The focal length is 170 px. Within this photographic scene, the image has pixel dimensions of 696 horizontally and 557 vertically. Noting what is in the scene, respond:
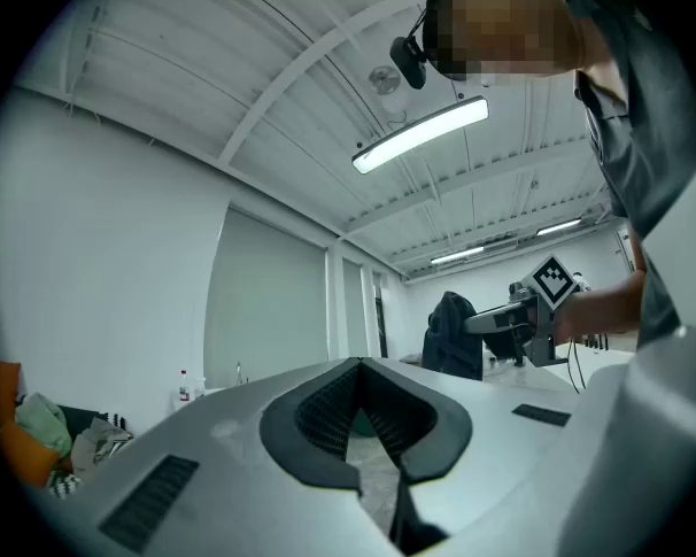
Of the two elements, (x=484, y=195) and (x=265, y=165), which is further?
(x=484, y=195)

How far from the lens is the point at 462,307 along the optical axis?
25.8cm

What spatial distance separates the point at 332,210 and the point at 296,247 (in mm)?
713

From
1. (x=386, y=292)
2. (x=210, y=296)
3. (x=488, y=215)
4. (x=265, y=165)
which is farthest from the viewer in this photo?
(x=386, y=292)

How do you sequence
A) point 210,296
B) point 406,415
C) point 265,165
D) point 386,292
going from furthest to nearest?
point 386,292, point 265,165, point 210,296, point 406,415

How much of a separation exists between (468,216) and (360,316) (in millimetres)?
2589

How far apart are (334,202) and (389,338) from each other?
9.877 ft

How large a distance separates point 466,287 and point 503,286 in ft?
2.897

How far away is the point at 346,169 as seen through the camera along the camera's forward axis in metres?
1.689

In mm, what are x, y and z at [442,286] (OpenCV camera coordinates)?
(2377, 211, 4013)

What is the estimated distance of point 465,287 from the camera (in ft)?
12.145

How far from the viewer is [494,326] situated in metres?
0.219

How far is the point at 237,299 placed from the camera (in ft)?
4.894

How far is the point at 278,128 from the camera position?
1163mm

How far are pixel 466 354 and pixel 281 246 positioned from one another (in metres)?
2.152

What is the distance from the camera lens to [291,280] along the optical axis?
207.3 centimetres

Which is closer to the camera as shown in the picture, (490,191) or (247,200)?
(247,200)

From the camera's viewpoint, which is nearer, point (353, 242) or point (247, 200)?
point (247, 200)

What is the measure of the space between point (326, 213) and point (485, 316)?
2.386 m

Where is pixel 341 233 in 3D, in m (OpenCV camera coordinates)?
(-0.098, -0.683, 2.585)

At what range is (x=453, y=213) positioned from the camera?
242.1cm

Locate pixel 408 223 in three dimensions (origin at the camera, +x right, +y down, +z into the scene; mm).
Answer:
(1003, -922, 2713)

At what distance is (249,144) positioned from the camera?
4.106 ft
